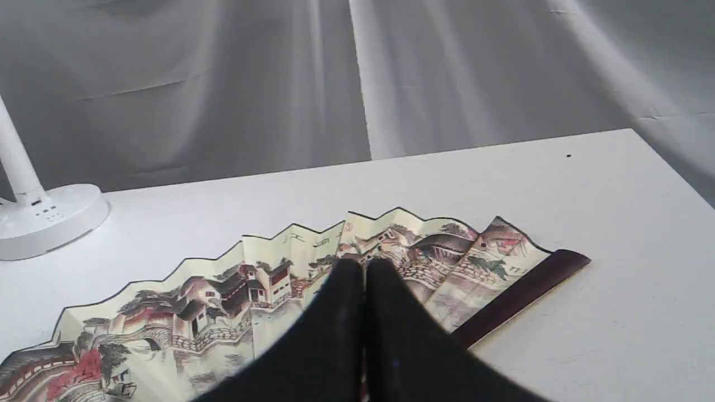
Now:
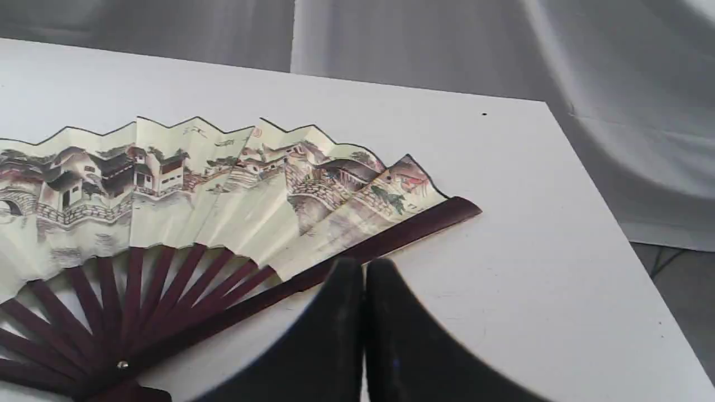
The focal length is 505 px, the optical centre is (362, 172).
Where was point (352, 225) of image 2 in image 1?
[458, 301]
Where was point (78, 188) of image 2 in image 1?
[203, 315]
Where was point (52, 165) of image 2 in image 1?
[179, 297]
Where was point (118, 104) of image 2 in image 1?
[224, 227]
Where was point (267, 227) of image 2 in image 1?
hidden
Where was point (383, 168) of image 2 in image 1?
[476, 236]
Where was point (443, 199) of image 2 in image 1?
[546, 254]
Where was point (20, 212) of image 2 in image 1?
[159, 347]
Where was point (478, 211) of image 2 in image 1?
[587, 260]
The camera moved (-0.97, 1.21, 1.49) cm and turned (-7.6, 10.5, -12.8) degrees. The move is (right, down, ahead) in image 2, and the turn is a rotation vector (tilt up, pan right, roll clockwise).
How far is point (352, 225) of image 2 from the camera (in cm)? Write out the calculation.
In image 1: (458, 301)
Lens distortion: small
Without the rotation = (458, 301) rotated by (7.6, -10.5, 12.8) degrees = (341, 238)
Disparity in y = 238 - 225 = 13 px
Pixels from centre = 238 - 172 = 66 px
Depth = (focal length * move down - pixels from centre * move ahead) / disparity = (505 * 1.21 - 66 * 1.49) / 13 = (611.05 - 98.34) / 13 = 512.71 / 13 = 39.4 cm
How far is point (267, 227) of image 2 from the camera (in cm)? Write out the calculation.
In image 1: hidden, so can't triangulate
Depth ~ 38.9 cm
